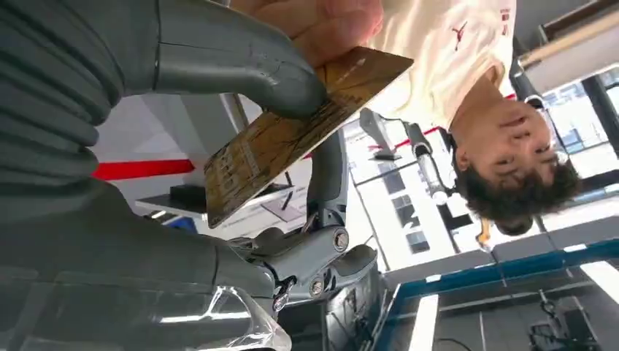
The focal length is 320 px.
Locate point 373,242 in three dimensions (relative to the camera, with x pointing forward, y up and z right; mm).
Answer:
(5432, -1111, 1086)

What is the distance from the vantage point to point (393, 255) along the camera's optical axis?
17.596ft

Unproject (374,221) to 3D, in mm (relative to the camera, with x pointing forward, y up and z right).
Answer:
(5487, -754, 1108)

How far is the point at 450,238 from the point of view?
5.113 m

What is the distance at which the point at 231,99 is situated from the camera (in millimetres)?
1349

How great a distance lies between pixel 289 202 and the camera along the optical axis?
221.6 centimetres

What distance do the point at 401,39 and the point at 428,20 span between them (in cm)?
6.4

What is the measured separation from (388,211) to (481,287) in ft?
6.811

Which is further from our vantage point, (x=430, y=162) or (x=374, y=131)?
(x=374, y=131)

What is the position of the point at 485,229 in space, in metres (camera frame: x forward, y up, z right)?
(1.659, -0.276, 0.928)

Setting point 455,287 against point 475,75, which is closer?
point 475,75

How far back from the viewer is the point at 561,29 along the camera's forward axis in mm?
2051

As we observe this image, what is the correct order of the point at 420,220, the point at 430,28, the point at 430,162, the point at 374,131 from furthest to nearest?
the point at 420,220 > the point at 374,131 > the point at 430,162 > the point at 430,28

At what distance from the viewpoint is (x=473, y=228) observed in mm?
5058

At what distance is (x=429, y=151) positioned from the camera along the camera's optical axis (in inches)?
70.93

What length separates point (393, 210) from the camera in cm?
537.2

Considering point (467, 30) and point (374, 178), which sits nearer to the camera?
point (467, 30)

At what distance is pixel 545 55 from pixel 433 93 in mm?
2142

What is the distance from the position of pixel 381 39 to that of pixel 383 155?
111.95 inches

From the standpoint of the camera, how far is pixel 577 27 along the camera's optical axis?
2000 millimetres

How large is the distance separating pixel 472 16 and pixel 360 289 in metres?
2.792

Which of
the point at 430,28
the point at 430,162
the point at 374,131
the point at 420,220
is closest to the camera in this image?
the point at 430,28

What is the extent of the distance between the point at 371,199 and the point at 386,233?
0.628m
